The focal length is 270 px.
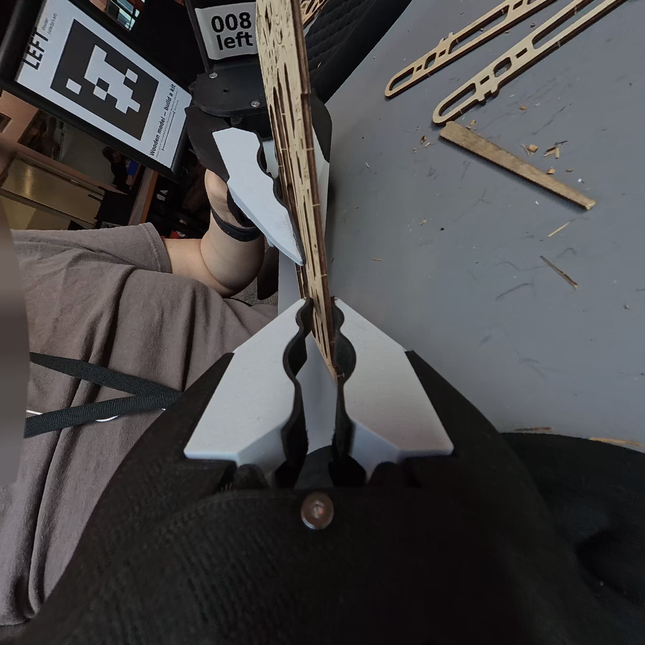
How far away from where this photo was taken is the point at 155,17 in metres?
0.929

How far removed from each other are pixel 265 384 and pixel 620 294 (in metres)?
0.120

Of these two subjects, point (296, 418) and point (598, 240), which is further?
point (598, 240)

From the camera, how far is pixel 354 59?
0.821ft

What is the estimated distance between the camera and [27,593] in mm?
190

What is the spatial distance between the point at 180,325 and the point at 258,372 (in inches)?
9.68

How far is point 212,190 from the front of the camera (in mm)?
236

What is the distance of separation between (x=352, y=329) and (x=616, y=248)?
0.312 feet

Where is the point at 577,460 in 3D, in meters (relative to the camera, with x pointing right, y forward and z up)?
(0.073, 0.077, -0.039)

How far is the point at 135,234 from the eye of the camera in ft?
1.261

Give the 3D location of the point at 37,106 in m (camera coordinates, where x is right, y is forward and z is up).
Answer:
(-0.542, 0.515, 0.411)

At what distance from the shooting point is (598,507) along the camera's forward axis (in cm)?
7.0

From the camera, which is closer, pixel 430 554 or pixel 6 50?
pixel 430 554

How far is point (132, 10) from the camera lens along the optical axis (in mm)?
4949

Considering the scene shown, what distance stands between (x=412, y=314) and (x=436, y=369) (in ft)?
0.103

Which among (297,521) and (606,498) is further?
(606,498)

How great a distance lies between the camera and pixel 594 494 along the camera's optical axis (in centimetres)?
7.1

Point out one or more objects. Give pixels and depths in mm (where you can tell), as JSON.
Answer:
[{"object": "sheet", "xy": [300, 174]}, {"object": "plain slat", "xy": [516, 166], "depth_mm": 122}]
